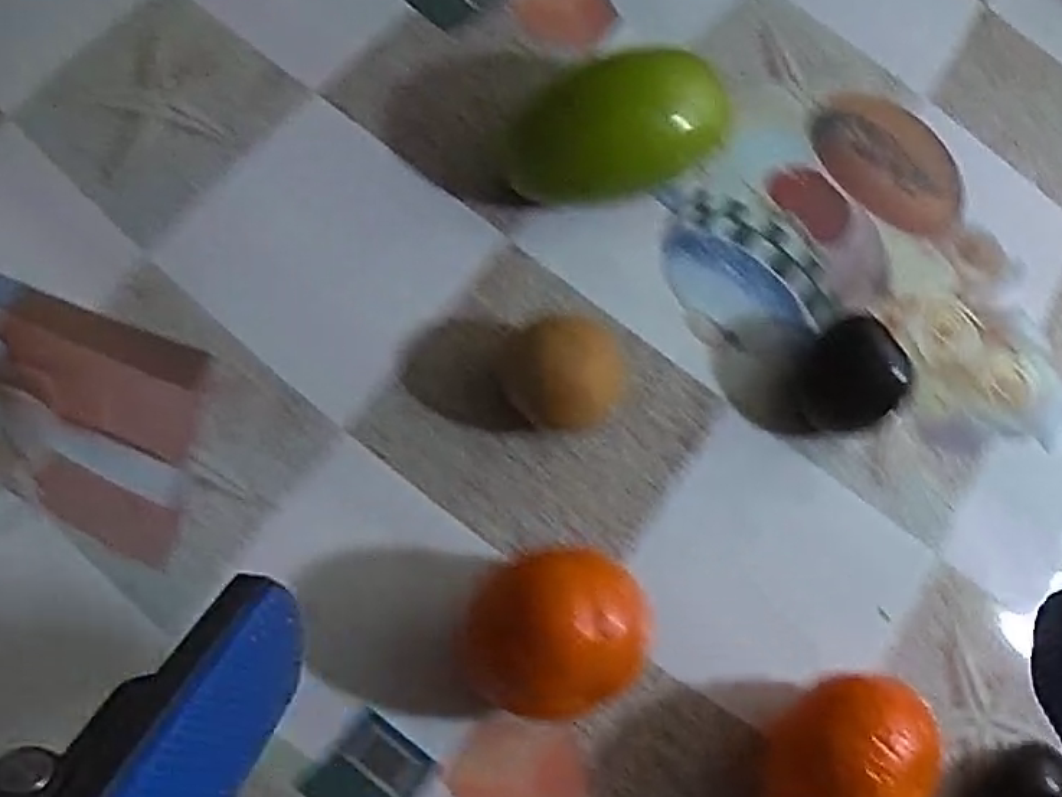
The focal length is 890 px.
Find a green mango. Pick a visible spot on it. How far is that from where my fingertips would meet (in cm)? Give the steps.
Where the fingertips would meet: at (656, 554), depth ≈ 13.1 cm
Green mango: at (614, 126), depth ≈ 20.0 cm
Ahead = object depth - fingertip depth = 20.0 - 13.1 = 6.9 cm
Right of the fingertips ≈ -1.0 cm
Down from the fingertips ≈ -8.0 cm
Distance = √(ahead² + right² + down²) = √(6.9² + (-1.0)² + (-8.0)²) = 10.6 cm
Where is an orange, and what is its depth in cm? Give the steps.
Pixel: (558, 627)
Opposite edges: (464, 633), (650, 633)
Apparent size = 650 - 464 = 186 px
Actual size ≈ 3.5 cm
Distance from the camera = focal length · actual size / apparent size = 890 · 3.5 / 186 = 16.7 cm
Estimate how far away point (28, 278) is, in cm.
17.8
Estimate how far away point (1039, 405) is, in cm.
23.9
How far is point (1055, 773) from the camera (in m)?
0.182
